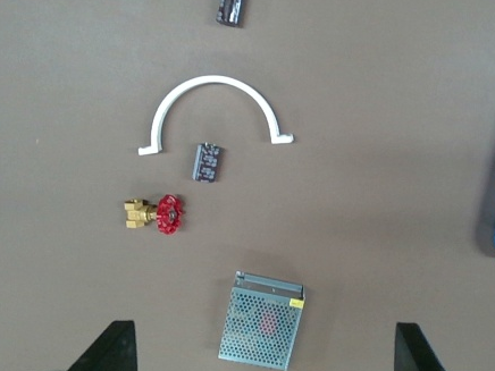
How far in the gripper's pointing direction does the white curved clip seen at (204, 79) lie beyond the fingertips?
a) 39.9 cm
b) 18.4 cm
a) 39.9 cm

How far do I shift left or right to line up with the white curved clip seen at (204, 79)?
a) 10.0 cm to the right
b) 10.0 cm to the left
b) 10.0 cm to the left

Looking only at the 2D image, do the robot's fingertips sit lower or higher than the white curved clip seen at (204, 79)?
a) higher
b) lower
b) lower

